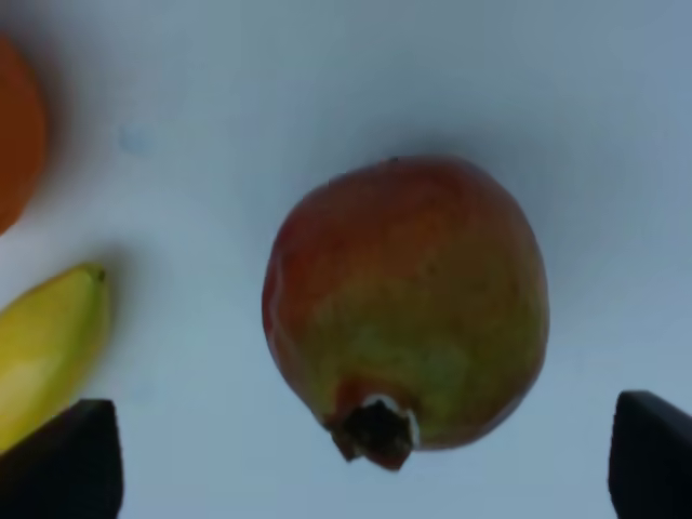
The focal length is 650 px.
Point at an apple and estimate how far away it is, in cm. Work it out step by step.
Location: (406, 304)
Edges: (357, 171), (458, 445)
Apparent size = √((458 - 357)² + (445 - 171)²) = 292 px
Real size ≈ 7.4 cm
Depth = focal length · real size / apparent size = 650 · 7.4 / 292 = 16.5 cm
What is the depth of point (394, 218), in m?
0.16
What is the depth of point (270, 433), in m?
0.25
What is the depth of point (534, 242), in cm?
17.9
